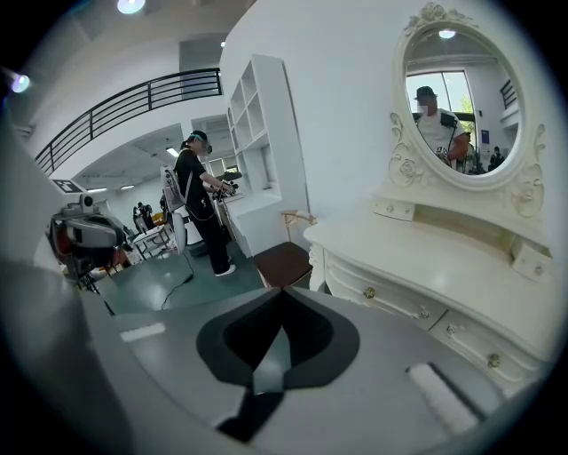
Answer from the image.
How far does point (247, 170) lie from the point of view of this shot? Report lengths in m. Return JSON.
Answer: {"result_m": 1.47}
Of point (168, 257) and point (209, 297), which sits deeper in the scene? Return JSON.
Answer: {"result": "point (168, 257)"}
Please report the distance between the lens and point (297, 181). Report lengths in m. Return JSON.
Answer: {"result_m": 1.06}
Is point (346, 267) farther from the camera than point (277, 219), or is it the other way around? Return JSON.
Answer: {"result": "point (277, 219)"}
